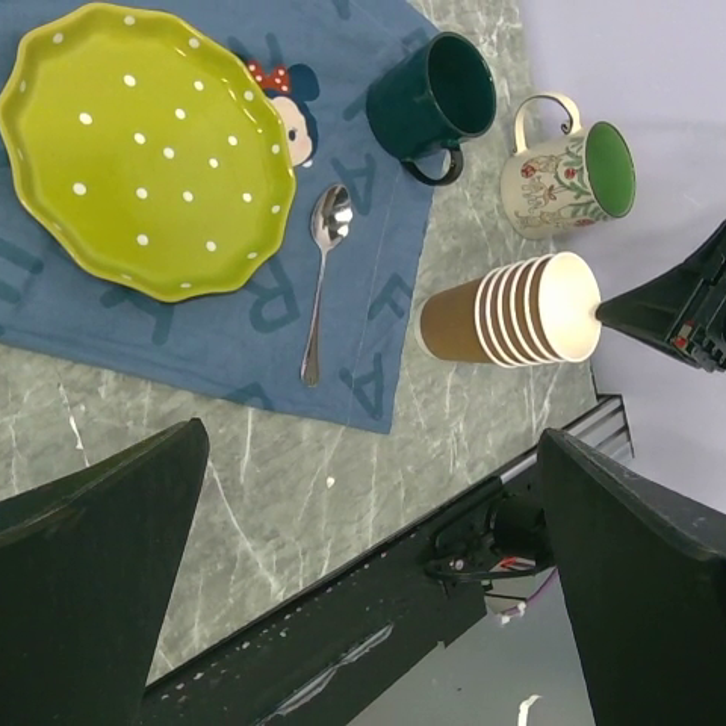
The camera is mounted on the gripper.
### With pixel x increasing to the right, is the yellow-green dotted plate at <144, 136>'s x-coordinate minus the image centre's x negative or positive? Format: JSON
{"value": "negative"}

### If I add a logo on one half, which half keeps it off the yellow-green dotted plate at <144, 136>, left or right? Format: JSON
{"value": "right"}

